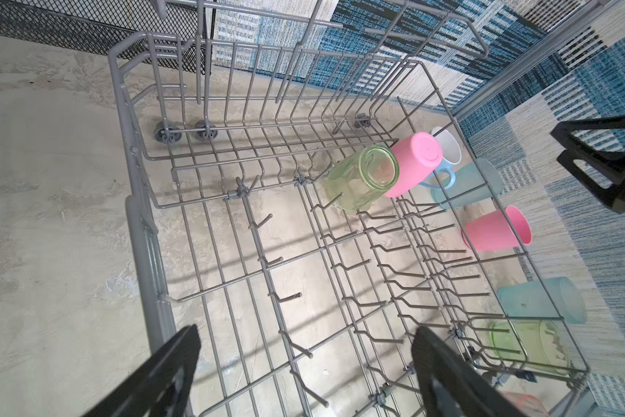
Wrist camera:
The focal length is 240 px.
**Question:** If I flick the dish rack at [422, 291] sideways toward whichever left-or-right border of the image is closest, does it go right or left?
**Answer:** right

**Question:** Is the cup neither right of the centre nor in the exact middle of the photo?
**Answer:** no

